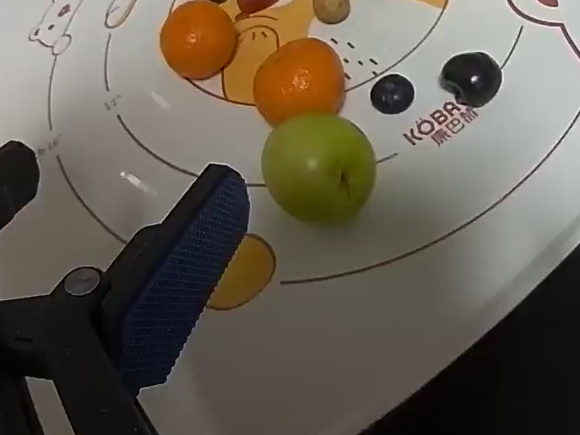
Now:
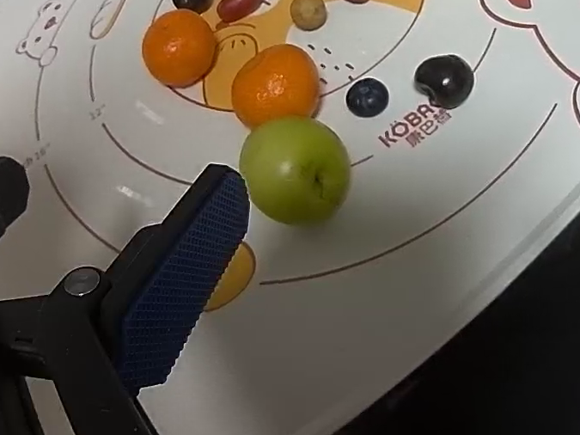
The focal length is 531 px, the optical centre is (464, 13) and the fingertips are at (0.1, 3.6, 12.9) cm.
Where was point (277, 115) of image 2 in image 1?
[301, 110]
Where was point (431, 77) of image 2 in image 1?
[459, 74]
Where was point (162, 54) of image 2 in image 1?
[181, 45]
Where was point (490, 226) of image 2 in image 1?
[515, 228]
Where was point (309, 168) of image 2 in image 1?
[336, 165]
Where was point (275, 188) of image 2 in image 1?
[300, 185]
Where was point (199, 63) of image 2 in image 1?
[219, 55]
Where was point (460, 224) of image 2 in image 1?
[485, 226]
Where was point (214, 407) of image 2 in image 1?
[224, 410]
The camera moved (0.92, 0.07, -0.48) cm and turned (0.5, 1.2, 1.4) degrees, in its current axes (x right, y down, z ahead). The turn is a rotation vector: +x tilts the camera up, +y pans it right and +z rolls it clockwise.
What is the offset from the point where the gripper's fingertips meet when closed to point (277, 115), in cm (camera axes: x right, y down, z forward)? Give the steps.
In image 1: (301, 110)
Lens distortion: too large to triangulate
Depth ≈ 23.7 cm
Right of the camera ≈ -8.8 cm
Down from the camera ≈ 4.8 cm
Offset = (right, down, depth) - fingertips = (-8.8, 4.8, 23.7) - (0.1, 3.6, 12.9) = (-8.9, 1.2, 10.8) cm
Between the fingers? no
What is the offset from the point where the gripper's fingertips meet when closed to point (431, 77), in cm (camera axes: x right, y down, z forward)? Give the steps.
In image 1: (459, 74)
Lens distortion: small
Without the rotation = (459, 74) rotated by (-0.5, -1.2, -1.4) degrees = (449, 79)
Parallax in x = 449 - 431 = 18 px
Pixels from centre = 449 - 464 = -15 px
Depth = (focal length × move right - pixels from centre × move ahead) / parallax = (531 × 0.92 - (-15) × (-0.48)) / 18 = (488.52 - 7.2) / 18 = 481.32 / 18 = 26.7 cm
Right of the camera = (x - centre x) × depth / focal length = (431 - 464) × 26.7 / 531 = -1.7 cm
Down from the camera = (y - centre y) × depth / focal length = (77 - 13) × 26.7 / 531 = 3.2 cm
Offset = (right, down, depth) - fingertips = (-1.7, 3.2, 26.7) - (0.1, 3.6, 12.9) = (-1.8, -0.4, 13.8) cm
Between the fingers? no
